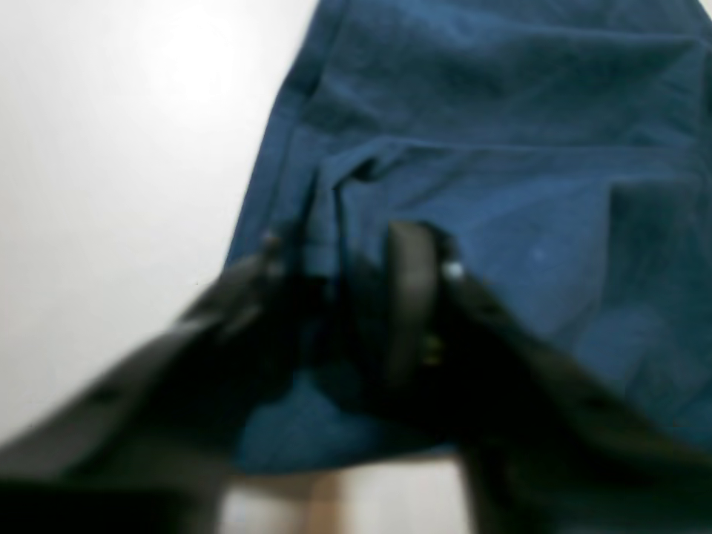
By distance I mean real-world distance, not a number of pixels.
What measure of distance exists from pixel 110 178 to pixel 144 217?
0.01 meters

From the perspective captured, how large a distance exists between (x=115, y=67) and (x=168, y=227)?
0.145 ft

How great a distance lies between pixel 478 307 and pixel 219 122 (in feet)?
0.29

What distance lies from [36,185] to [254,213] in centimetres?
5.3

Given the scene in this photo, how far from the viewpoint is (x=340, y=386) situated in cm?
11.7

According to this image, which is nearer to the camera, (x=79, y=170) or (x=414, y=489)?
(x=79, y=170)

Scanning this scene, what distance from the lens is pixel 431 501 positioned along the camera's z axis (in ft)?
0.48

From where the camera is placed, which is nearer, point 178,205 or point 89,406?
point 89,406

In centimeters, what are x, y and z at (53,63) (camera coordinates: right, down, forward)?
(-7.6, -5.1, 9.9)

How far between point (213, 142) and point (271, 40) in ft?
0.12

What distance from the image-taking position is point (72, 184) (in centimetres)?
10.1

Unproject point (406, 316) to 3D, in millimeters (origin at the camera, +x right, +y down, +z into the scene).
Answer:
(11, 11, 93)

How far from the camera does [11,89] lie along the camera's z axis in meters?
0.10

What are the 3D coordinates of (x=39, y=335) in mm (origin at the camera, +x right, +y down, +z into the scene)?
(-79, 17, 98)

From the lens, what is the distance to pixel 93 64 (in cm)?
10.4

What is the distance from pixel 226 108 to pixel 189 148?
0.02m

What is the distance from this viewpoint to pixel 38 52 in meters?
0.10

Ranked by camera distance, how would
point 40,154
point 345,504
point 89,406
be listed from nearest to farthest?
point 89,406, point 40,154, point 345,504

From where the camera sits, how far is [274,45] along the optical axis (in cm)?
12.5

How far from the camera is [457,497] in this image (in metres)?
0.15

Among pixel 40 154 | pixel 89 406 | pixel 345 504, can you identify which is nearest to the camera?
pixel 89 406

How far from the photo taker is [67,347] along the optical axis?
3.96 inches
